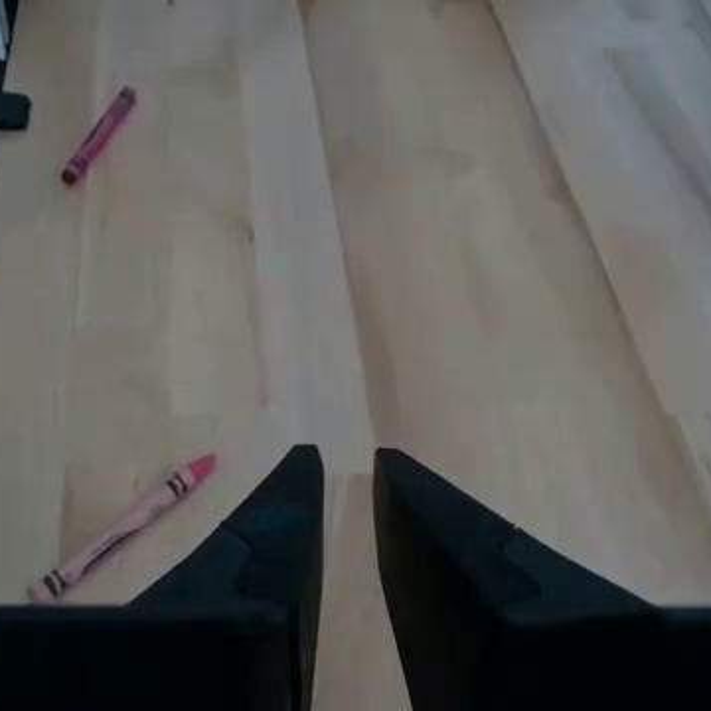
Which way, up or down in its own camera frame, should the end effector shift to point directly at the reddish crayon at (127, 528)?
down
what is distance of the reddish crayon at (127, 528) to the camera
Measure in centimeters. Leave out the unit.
27.0
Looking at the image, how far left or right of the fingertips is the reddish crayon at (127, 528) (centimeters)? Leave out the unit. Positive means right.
-7.9
